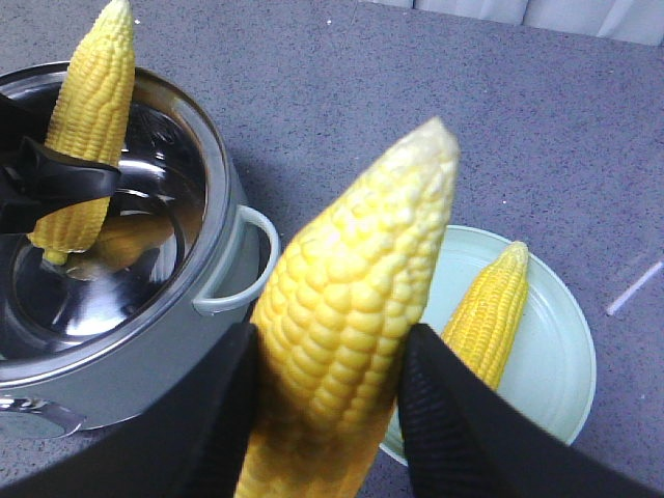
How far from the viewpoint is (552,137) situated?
507 millimetres

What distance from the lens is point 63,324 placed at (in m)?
0.398

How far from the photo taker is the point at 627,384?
38.4 cm

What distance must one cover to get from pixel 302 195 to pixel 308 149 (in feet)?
0.184

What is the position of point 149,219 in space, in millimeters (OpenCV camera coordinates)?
(-155, -12, 439)

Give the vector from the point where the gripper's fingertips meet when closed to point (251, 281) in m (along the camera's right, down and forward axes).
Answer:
(-0.060, 0.006, 0.266)

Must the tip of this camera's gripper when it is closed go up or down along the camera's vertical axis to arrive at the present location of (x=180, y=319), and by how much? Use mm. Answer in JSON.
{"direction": "down", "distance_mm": 23}

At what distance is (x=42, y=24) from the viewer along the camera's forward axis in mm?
630

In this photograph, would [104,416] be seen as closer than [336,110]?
Yes

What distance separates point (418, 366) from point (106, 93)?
328mm

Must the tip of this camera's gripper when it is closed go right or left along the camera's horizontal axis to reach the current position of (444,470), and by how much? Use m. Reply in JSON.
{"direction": "right", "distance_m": 0.018}

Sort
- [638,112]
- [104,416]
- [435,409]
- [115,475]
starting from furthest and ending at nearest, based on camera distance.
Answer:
1. [638,112]
2. [104,416]
3. [435,409]
4. [115,475]

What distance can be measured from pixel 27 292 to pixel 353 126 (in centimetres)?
32.6

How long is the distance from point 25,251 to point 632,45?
0.637 metres

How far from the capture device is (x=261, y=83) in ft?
1.844

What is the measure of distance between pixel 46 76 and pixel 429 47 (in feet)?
1.279

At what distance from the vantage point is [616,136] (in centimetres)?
50.5

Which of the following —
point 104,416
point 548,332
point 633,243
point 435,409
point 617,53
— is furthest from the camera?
point 617,53

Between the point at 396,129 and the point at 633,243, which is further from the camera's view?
the point at 396,129

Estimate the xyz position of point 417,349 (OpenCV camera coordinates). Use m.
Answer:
(0.017, 0.023, 0.103)

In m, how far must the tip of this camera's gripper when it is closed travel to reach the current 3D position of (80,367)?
0.220

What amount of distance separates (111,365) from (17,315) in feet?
0.462

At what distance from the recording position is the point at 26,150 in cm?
29.7

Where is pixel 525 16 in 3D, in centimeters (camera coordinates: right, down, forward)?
(22.7, -25.5, 60.5)

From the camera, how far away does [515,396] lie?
0.372 meters

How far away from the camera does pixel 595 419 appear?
373 mm

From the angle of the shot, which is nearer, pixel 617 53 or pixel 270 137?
pixel 270 137
